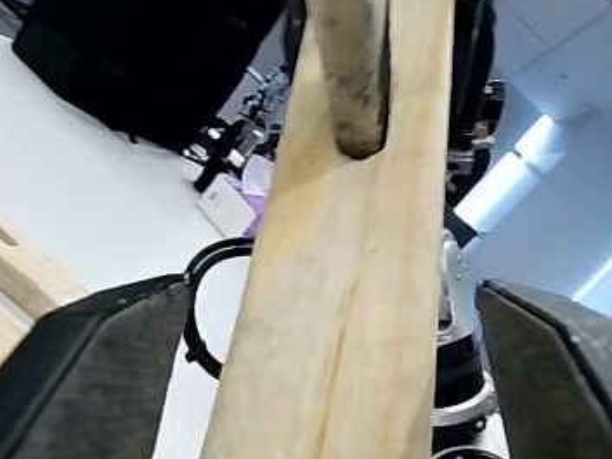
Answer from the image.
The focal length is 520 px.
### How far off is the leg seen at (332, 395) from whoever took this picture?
roughly 3.2 in

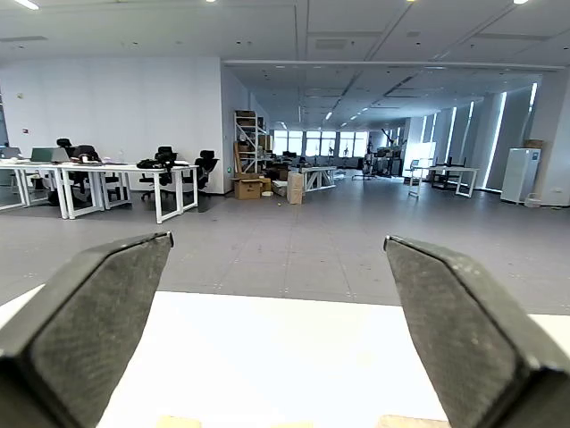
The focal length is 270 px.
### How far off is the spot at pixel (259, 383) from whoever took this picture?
roughly 10.6 in

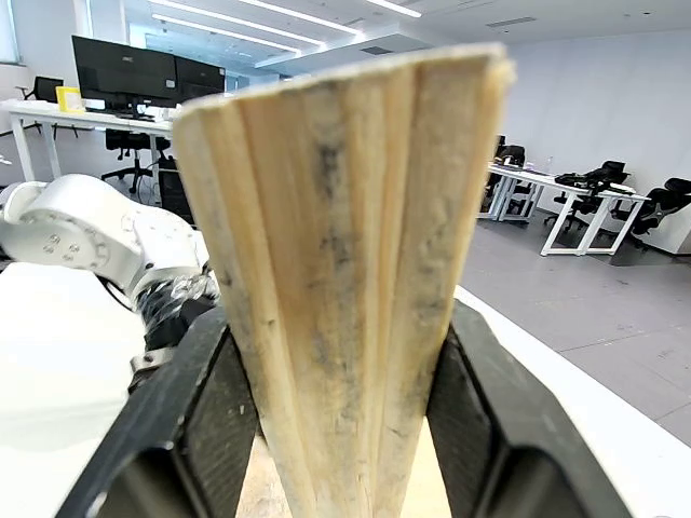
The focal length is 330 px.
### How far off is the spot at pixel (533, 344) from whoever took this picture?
roughly 18.3 in

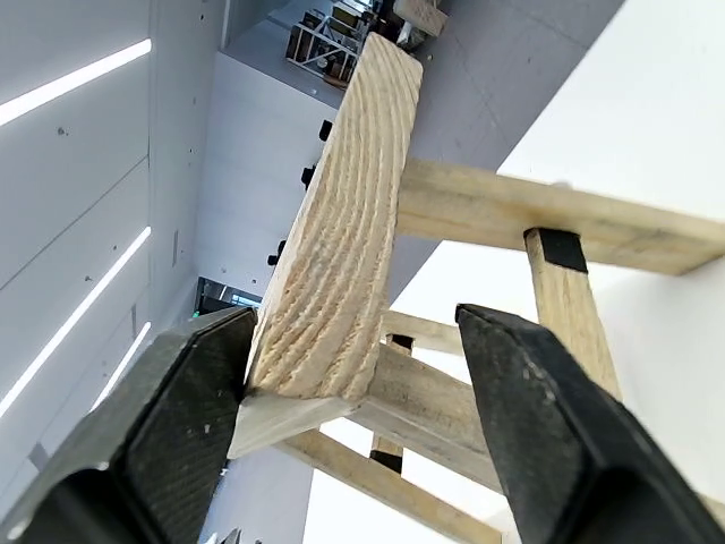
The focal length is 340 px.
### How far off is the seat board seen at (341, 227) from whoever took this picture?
roughly 4.1 in

